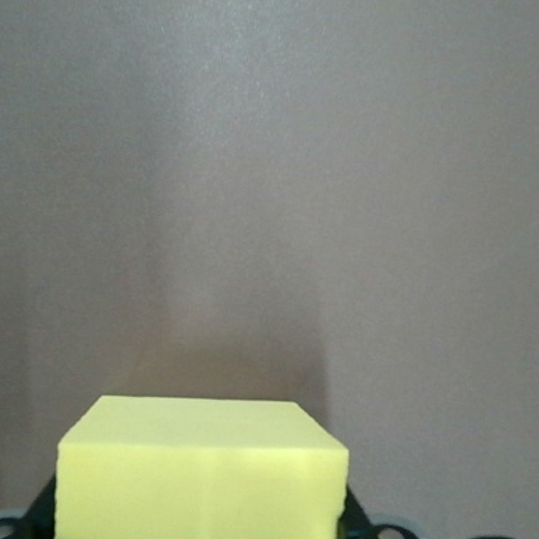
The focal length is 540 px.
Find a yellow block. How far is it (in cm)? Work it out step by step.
Pixel: (198, 509)
Edges: (56, 510), (337, 518)
Apparent span = sqrt((337 - 56)^2 + (518 - 510)^2) = 281 px
Actual span: about 5.8 cm
Depth = focal length * actual span / apparent span = 540 * 5.8 / 281 = 11.1 cm
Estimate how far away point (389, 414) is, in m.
0.18
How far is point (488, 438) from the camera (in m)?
0.19
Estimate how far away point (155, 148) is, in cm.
17.4
